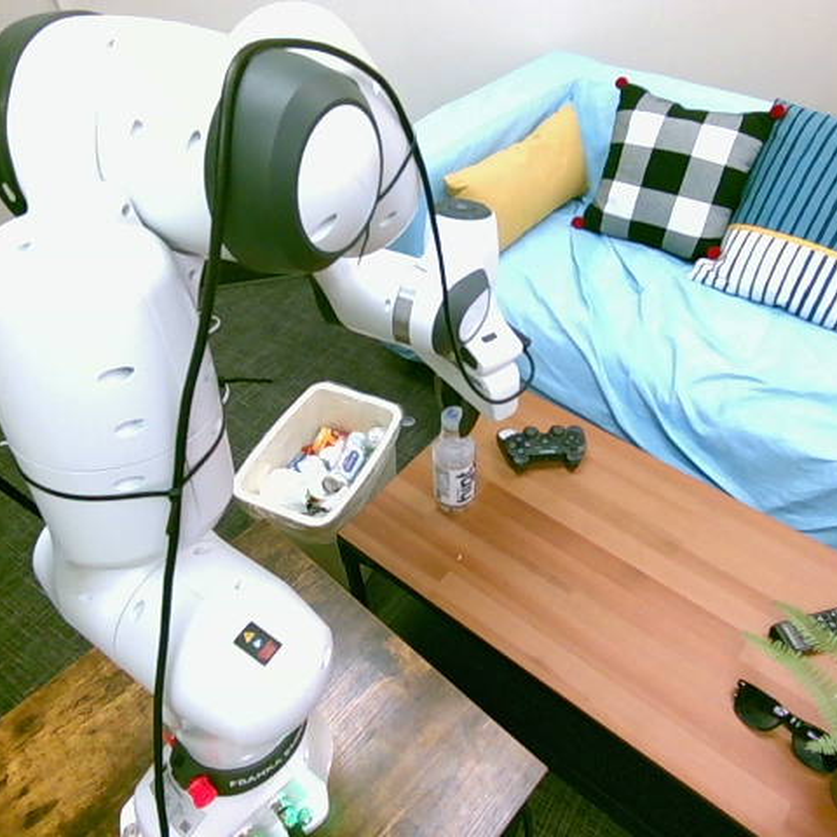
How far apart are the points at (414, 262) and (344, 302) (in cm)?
8.5
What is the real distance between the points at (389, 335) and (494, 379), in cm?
15.2
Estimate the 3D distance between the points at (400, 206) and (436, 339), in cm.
22.0
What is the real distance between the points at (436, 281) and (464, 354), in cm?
13.9
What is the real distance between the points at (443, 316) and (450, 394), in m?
0.292
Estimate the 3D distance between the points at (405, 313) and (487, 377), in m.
0.157
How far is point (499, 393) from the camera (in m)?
0.820
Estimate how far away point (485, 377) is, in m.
0.807
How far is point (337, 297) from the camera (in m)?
0.715
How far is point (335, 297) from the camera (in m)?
0.715
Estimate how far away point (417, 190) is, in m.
0.504
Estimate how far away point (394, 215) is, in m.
0.493
